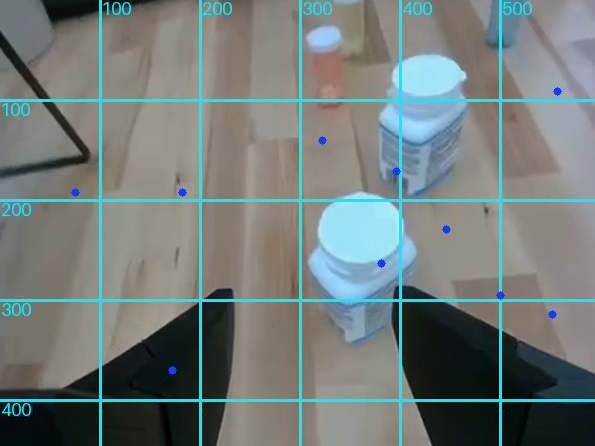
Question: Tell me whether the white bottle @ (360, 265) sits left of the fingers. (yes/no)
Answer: no

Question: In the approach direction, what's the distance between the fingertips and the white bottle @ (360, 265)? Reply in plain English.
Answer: 7.8 centimeters or so.

